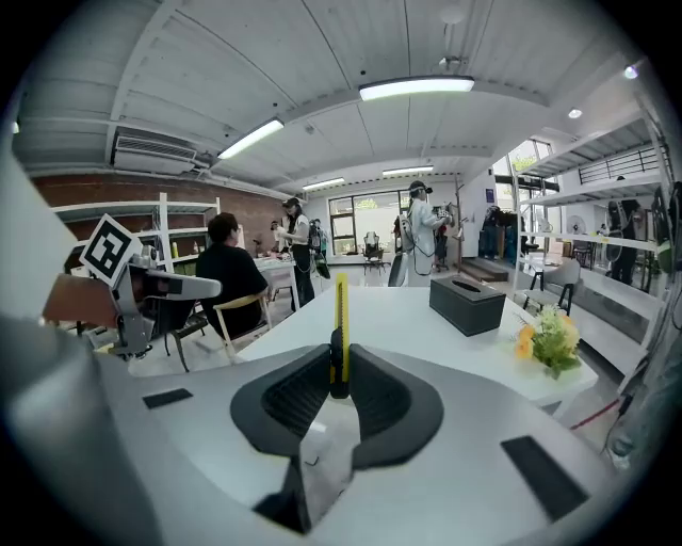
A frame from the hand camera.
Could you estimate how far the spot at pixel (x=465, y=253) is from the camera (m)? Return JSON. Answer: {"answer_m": 4.28}
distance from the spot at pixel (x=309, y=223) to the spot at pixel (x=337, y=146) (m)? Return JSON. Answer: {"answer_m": 1.96}
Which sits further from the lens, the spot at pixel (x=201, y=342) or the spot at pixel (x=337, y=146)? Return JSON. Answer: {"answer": "spot at pixel (x=337, y=146)"}
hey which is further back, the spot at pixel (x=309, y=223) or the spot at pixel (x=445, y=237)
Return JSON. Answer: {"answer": "spot at pixel (x=445, y=237)"}
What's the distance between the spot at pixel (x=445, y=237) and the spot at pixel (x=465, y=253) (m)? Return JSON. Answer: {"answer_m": 1.01}
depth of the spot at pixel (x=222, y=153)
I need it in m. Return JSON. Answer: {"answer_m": 1.69}
